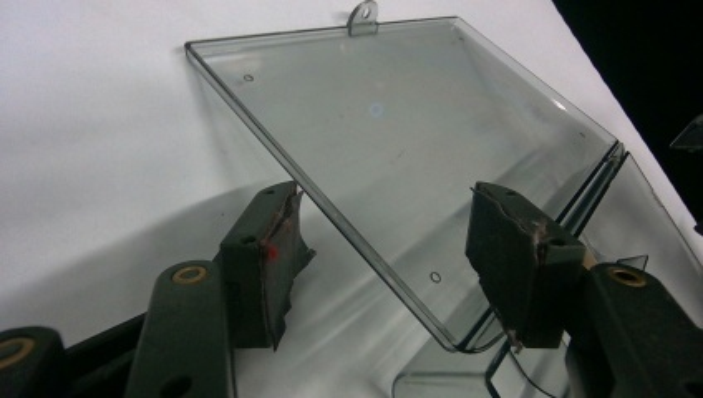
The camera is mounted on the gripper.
**Question:** Depth reading at the lid at (415, 125)? [millimeters] Just the number.
**Answer:** 172

**Question:** Depth reading at point (103, 287)? [millimeters] Just the number.
**Answer:** 86

**Question:** Depth reading at point (256, 43)? [millimeters] Just the number.
**Answer:** 136

